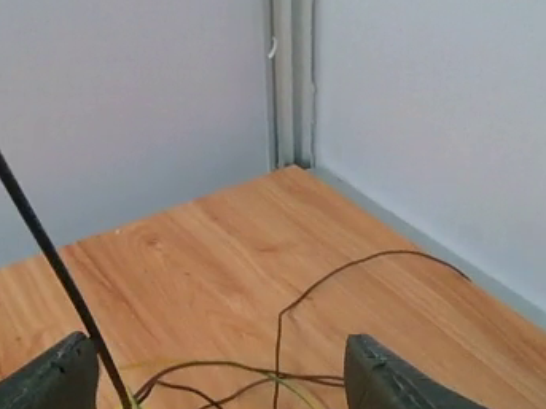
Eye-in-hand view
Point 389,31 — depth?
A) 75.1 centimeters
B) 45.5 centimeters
B)
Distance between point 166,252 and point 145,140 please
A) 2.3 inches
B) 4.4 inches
B)
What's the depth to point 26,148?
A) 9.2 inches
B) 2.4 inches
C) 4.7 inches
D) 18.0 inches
D)
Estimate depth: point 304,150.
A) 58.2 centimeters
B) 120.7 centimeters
A)
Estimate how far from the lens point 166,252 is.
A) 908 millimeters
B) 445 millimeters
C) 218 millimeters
B)
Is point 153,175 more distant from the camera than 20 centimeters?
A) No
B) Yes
B)
